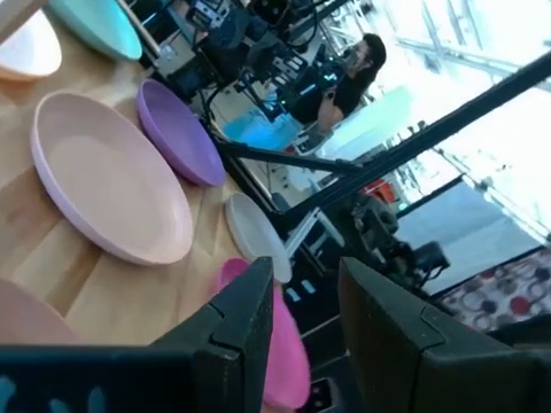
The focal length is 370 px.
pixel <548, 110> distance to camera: 298.9 cm
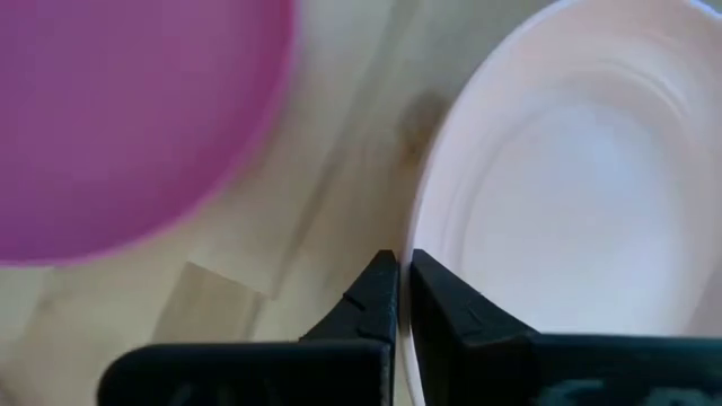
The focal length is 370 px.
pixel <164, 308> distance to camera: 16.5 cm
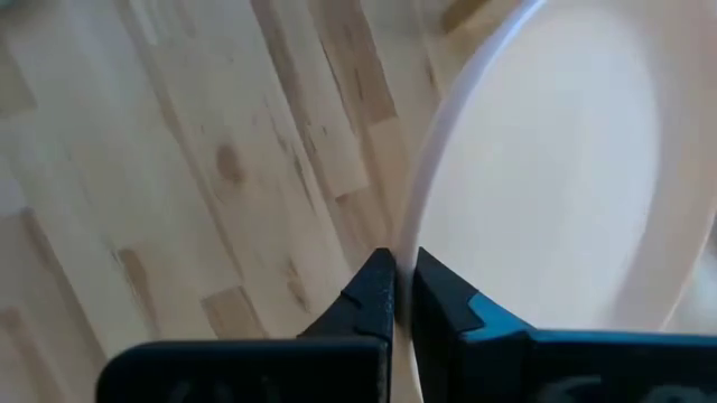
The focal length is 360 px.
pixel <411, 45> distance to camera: 32.2 cm
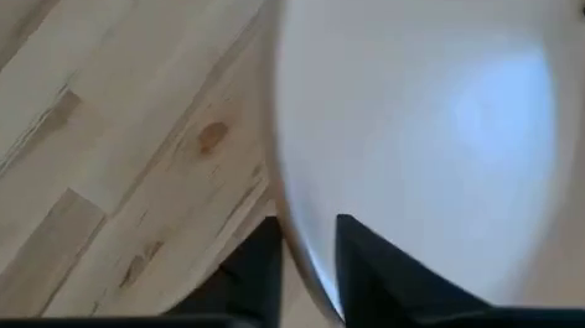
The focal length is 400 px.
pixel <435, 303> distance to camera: 6.3 cm
